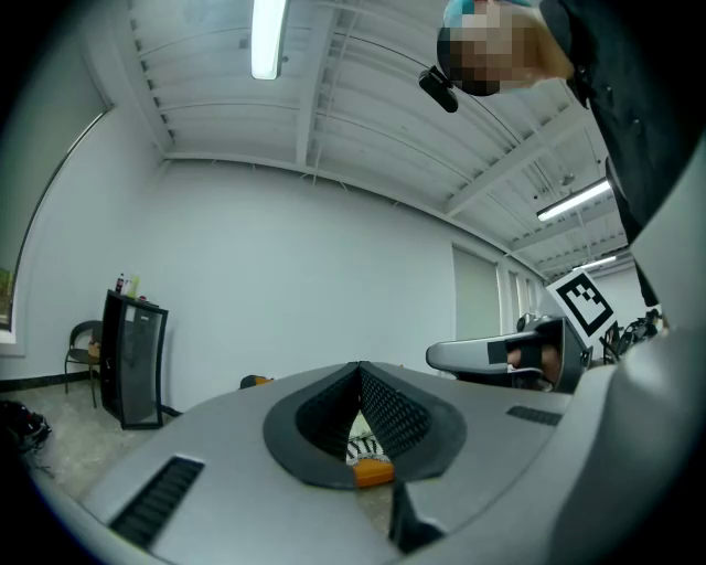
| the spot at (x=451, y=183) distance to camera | 171.0cm |
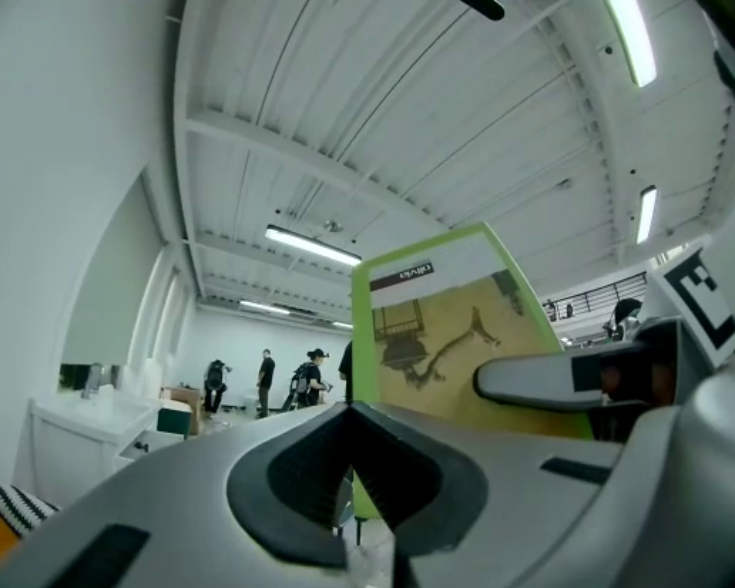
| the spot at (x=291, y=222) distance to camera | 244.4cm |
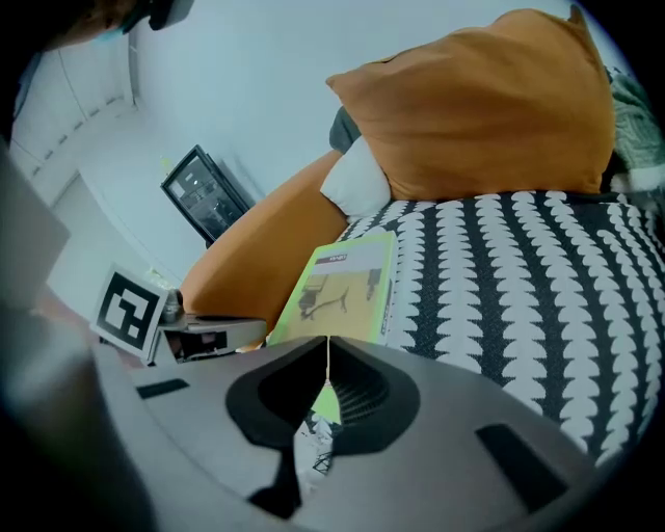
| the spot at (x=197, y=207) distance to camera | 82.7cm |
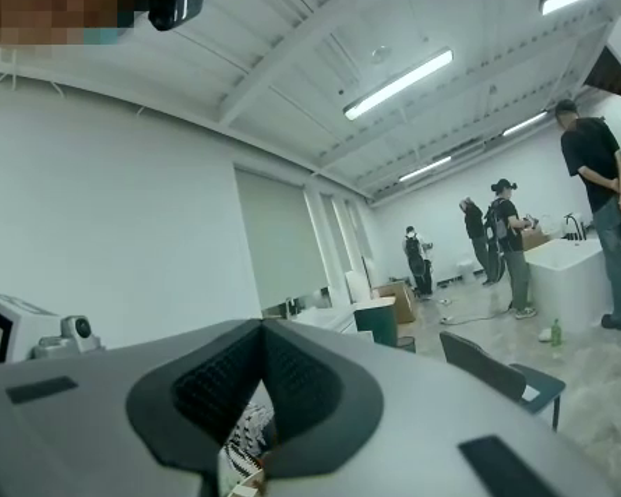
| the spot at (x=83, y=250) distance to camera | 74.9cm |
